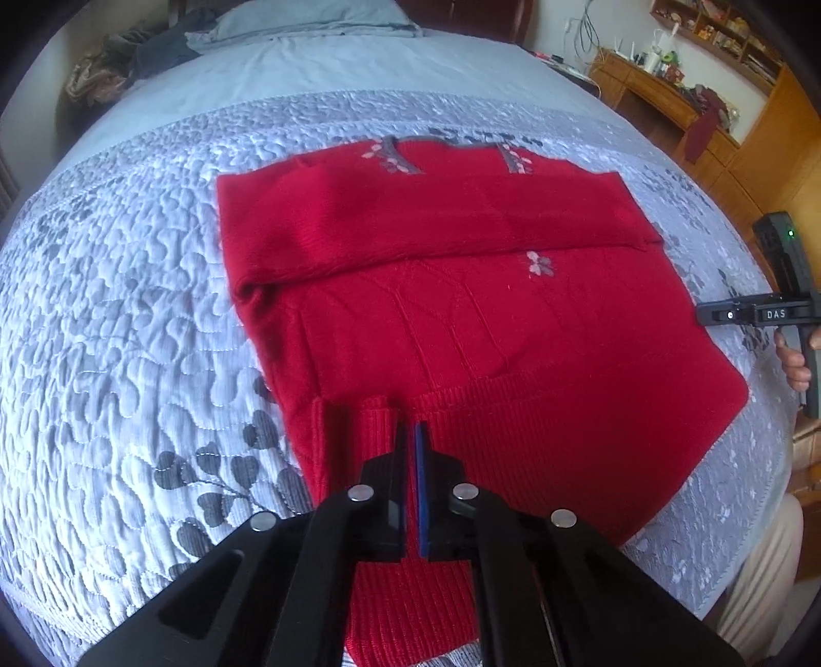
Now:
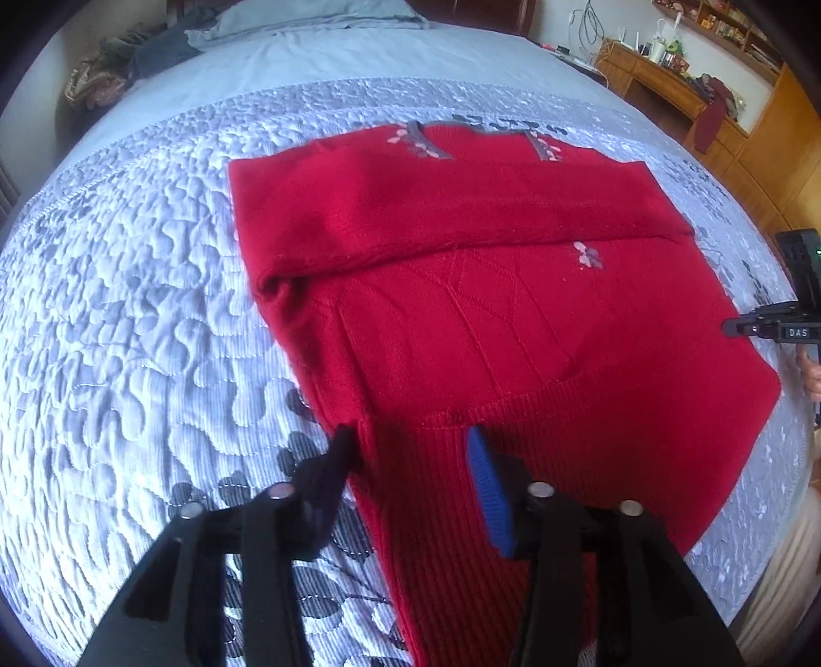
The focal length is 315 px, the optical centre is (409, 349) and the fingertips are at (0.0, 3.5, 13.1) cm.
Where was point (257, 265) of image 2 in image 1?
[235, 273]
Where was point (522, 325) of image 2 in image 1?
[461, 328]
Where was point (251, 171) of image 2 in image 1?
[236, 187]
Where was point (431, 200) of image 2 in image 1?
[392, 214]
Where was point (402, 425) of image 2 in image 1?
[345, 406]
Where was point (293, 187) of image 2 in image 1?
[270, 203]
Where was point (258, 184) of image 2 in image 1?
[241, 199]
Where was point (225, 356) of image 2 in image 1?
[207, 349]
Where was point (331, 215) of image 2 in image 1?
[300, 230]
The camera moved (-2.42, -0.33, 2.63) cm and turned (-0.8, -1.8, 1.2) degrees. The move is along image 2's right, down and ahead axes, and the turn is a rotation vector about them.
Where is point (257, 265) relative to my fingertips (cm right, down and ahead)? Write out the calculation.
Match in image 1: (235, 273)
Lens distortion: too large to triangulate
Estimated depth ≈ 15.5 cm
Right of the camera ≈ -8.4 cm
Down from the camera ≈ -4.7 cm
Offset = (right, down, depth) - fingertips = (-8.4, -4.7, 15.5) - (0.0, 3.5, 13.1) = (-8.4, -8.2, 2.4) cm
Would closing now pinch that exact spot? no
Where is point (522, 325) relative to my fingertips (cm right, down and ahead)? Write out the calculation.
Match in image 1: (461, 328)
Lens distortion: too large to triangulate
Estimated depth ≈ 16.3 cm
Right of the camera ≈ 6.1 cm
Down from the camera ≈ -1.3 cm
Offset = (right, down, depth) - fingertips = (6.1, -1.3, 16.3) - (0.0, 3.5, 13.1) = (6.1, -4.8, 3.2) cm
Would closing now pinch that exact spot? no
